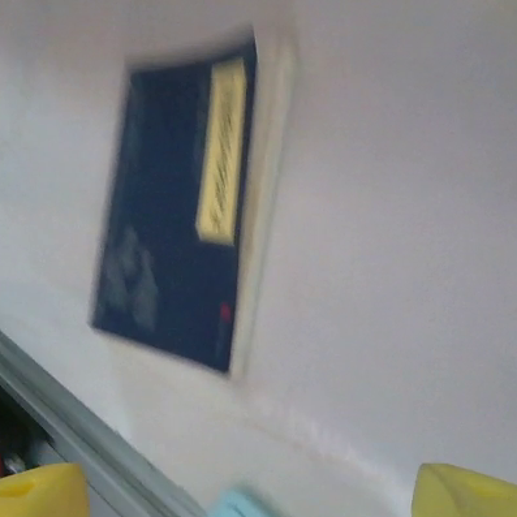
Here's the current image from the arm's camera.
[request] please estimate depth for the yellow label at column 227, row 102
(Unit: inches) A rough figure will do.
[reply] about 12 in
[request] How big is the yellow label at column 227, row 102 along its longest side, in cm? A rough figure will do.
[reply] about 10 cm
